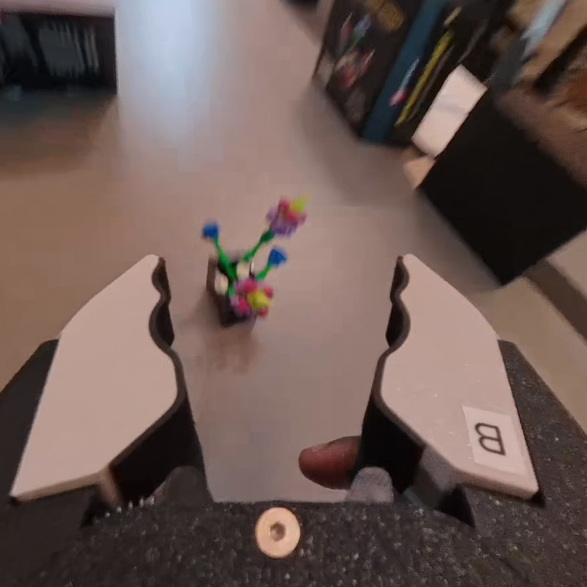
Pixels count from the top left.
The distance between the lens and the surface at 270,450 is 21.1 cm.
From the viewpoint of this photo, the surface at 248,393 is 22.3 cm away.
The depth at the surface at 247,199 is 29.8 cm.
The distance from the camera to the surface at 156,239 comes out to 25.9 cm.
